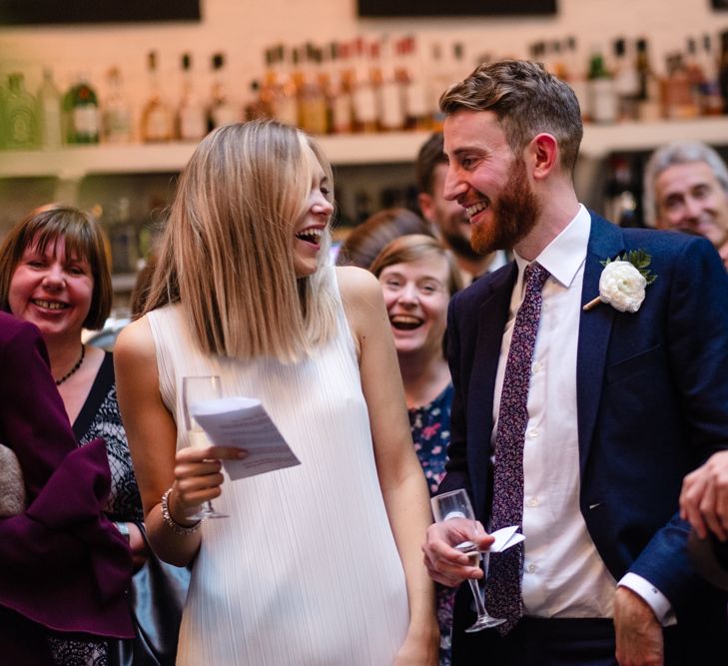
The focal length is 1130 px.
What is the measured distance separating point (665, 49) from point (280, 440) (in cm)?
491

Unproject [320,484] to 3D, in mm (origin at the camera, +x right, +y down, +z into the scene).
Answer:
(-84, 289, 2152)

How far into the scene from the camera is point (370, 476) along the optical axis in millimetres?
2205

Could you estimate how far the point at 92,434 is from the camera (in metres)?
2.80

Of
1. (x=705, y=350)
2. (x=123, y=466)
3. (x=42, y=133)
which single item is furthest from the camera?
(x=42, y=133)

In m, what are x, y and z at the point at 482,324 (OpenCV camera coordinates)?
(0.25, -0.02, 2.38)

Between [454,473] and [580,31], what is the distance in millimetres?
4235

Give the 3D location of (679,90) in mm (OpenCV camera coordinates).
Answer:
(1616, -1243, 5781)

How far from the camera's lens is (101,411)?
2.86m

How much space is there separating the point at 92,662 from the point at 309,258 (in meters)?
0.99

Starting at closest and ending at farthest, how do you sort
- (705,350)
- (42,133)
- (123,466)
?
1. (705,350)
2. (123,466)
3. (42,133)

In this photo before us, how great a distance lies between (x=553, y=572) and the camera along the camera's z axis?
2.11 metres

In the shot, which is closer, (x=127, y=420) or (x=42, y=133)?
(x=127, y=420)

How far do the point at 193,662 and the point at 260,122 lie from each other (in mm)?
1066

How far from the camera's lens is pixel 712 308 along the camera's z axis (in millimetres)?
2064

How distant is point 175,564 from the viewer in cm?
218

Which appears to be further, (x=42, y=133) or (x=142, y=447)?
(x=42, y=133)

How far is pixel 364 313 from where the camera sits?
233cm

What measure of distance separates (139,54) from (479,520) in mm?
3998

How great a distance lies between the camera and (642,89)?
5883mm

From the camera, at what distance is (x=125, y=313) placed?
196 inches

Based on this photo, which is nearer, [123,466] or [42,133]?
[123,466]

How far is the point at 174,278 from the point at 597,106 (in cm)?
383
